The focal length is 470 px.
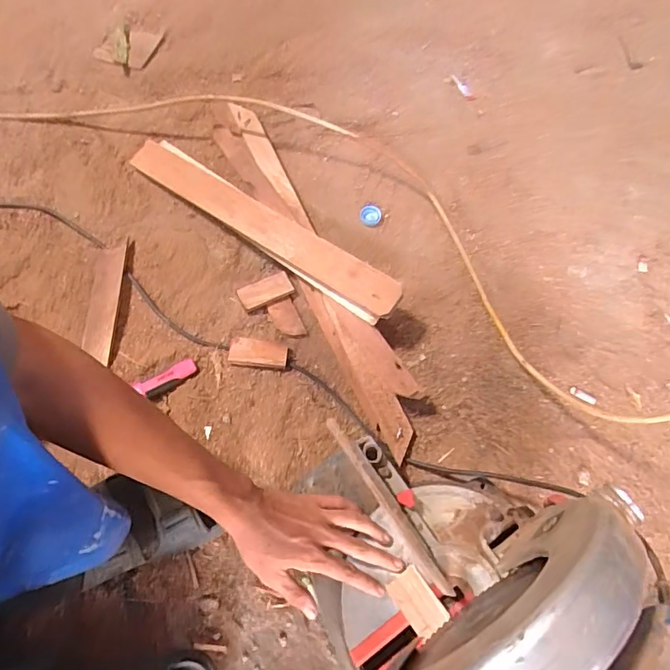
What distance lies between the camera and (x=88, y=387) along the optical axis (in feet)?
1.23

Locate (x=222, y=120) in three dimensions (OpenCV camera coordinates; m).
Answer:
(-0.203, -0.388, 0.846)

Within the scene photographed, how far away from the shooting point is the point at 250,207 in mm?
717

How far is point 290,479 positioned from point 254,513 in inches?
4.46

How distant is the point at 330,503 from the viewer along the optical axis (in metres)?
0.50

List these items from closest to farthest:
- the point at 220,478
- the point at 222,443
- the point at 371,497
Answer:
the point at 220,478
the point at 371,497
the point at 222,443

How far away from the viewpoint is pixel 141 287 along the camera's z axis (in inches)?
27.77

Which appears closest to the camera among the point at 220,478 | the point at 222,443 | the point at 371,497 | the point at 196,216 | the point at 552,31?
the point at 220,478

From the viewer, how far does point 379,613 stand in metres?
0.48

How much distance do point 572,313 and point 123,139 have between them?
813mm

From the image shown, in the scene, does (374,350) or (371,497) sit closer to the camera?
(371,497)

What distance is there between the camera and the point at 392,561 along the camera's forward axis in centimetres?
49.1

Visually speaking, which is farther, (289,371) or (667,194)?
(667,194)

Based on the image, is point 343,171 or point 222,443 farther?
point 343,171

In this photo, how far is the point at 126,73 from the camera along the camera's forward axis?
952 millimetres

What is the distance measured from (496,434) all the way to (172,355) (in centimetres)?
45.3

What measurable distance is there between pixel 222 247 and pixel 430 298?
1.098 ft

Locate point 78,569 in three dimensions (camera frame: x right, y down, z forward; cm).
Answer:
(-22.1, 20.2, 40.3)

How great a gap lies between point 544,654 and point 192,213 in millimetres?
737

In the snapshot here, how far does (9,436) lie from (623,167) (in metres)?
0.95

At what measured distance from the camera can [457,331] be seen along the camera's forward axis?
67.4 centimetres

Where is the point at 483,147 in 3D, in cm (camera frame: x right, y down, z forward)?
(26.0, -33.0, 82.2)

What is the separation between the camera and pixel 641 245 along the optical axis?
0.73 meters
